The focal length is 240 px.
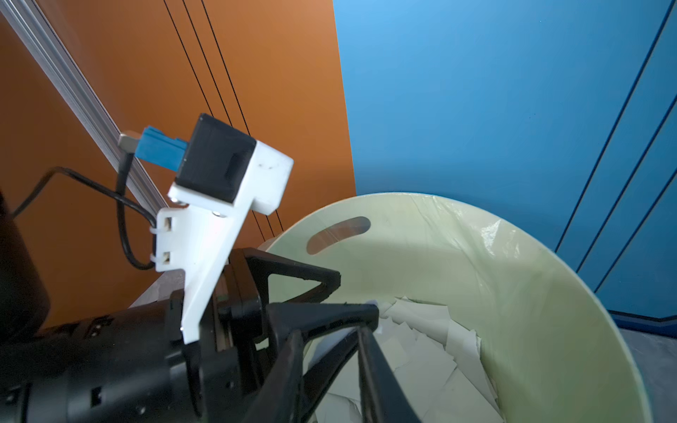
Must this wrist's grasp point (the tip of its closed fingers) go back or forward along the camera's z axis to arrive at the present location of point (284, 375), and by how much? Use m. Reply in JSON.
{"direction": "back", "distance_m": 0.025}

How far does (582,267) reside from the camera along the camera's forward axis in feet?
1.261

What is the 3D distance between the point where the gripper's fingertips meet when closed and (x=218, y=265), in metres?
0.059

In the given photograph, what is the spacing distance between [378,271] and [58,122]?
28.90 inches

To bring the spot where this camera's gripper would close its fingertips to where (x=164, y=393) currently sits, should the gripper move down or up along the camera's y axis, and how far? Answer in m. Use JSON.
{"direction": "down", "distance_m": 0.023}

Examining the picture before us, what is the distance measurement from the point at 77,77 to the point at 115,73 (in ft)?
0.373

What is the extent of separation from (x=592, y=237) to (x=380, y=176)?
12.78 inches

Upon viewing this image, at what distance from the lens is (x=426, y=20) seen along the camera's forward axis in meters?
0.279

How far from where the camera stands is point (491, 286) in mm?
249

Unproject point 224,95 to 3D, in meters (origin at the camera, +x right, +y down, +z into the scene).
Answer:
(-0.193, -0.188, 0.430)

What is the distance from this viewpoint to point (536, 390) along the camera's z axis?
20.0 centimetres

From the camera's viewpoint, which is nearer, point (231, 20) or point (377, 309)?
point (377, 309)

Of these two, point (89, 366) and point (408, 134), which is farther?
point (408, 134)

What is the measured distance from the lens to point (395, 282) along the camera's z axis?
13.81 inches

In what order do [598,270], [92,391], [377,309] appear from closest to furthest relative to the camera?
[92,391], [377,309], [598,270]

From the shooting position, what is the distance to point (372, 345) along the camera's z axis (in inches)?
3.22

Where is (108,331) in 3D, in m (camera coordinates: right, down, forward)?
(-0.100, 0.053, 0.106)

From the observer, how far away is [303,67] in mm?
356

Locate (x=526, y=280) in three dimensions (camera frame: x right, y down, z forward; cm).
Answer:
(17.0, 6.0, 20.6)

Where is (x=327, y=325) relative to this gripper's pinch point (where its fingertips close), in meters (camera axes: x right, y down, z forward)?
(-0.003, 0.006, 0.026)

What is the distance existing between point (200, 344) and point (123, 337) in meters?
0.035

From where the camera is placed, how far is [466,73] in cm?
29.6

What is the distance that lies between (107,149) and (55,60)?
0.594 ft

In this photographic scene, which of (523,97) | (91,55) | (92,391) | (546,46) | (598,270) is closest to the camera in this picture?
(92,391)

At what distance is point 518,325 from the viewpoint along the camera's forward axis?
0.224 metres

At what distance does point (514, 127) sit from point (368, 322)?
1.046 feet

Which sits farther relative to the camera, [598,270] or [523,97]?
[598,270]
